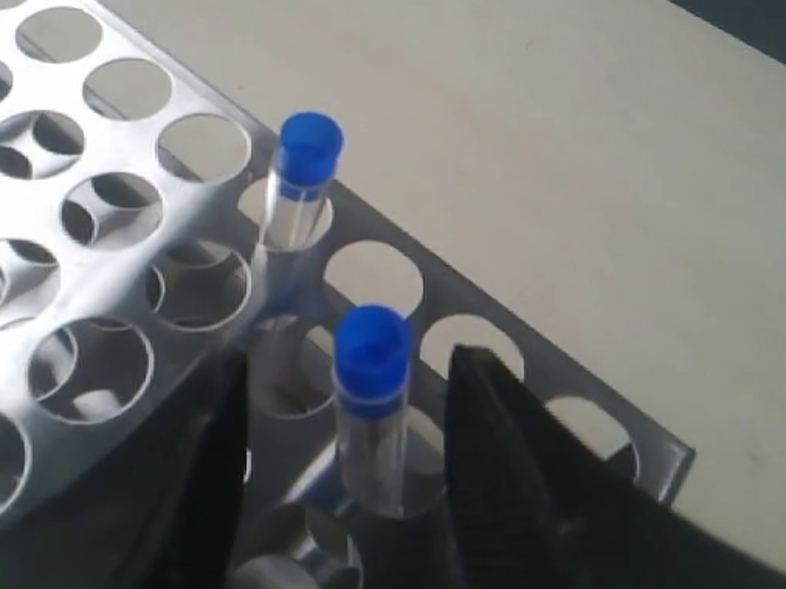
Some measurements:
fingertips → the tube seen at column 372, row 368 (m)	0.008
